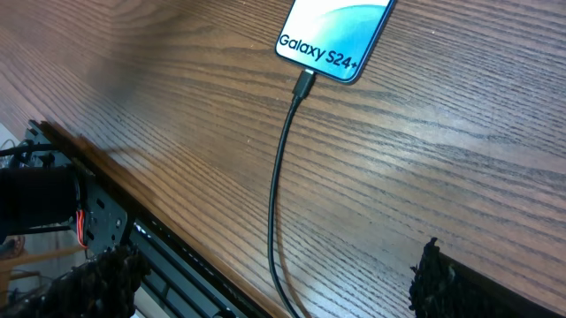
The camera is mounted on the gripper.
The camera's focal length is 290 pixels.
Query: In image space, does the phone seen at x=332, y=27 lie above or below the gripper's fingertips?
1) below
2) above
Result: 2
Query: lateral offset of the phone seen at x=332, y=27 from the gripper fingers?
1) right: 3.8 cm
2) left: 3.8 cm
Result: 1
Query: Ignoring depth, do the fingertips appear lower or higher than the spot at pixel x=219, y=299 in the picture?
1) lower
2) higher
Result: 2
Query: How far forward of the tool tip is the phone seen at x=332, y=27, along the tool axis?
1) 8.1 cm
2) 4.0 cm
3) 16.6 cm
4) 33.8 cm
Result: 3
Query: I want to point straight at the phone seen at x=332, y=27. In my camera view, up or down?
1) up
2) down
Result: 1
